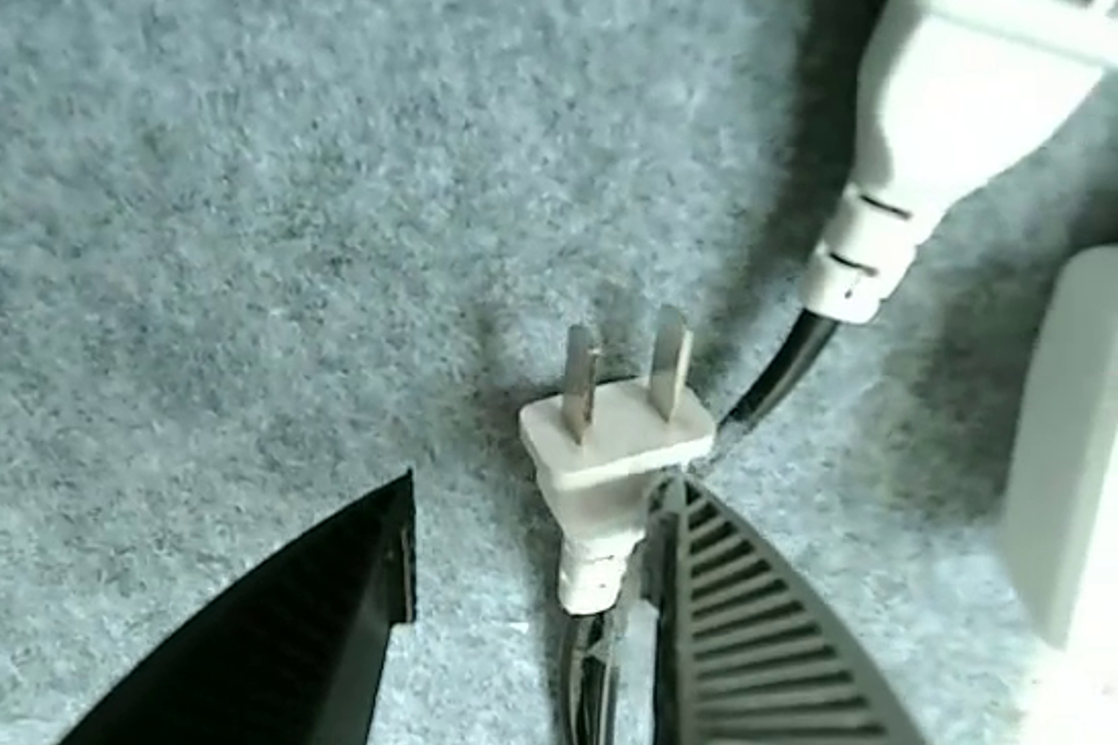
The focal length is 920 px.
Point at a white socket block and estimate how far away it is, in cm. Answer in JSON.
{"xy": [1061, 439], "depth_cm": 11.1}
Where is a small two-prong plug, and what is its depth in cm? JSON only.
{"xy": [619, 443], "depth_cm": 11.8}
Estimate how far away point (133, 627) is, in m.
0.169
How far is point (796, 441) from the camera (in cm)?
13.1
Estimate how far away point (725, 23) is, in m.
0.100
